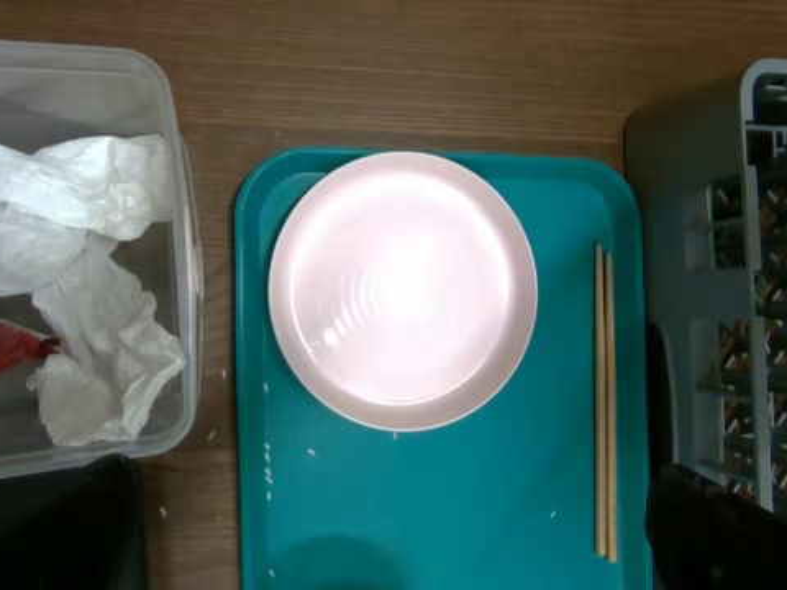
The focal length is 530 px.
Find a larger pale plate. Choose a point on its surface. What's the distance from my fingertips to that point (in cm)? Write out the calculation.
Where the fingertips would meet: pixel (389, 485), depth ≈ 9.5 cm
Larger pale plate: pixel (402, 267), depth ≈ 37.6 cm
Ahead = object depth − fingertip depth = 37.6 − 9.5 = 28.1 cm
Right of the fingertips ≈ 0.6 cm
Down from the fingertips ≈ -5.4 cm
Straight-line distance = √(ahead² + right² + down²) = √(28.1² + 0.6² + (-5.4)²) = 28.6 cm
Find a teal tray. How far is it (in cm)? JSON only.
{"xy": [443, 508], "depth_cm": 38.2}
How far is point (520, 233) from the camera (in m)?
0.383
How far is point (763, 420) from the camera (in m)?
0.333
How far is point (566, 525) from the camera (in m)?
0.406
